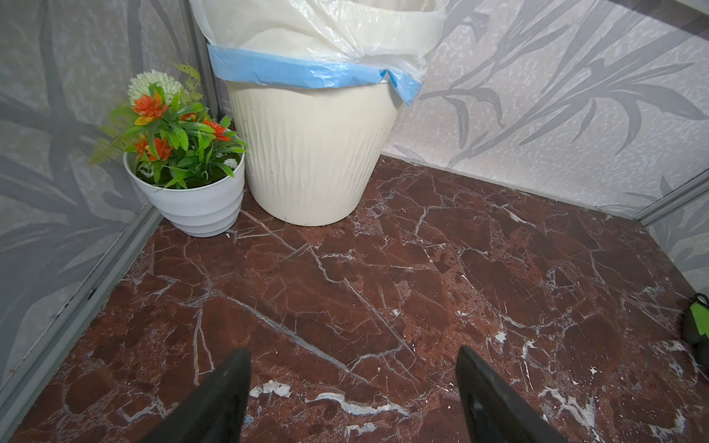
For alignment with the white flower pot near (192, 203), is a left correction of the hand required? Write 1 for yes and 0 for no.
1
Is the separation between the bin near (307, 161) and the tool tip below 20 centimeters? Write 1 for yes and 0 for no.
0
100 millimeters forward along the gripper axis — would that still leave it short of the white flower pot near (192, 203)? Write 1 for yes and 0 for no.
1
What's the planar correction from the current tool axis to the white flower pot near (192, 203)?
left 19.2 centimeters, down 3.1 centimeters
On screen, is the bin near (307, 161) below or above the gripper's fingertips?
above
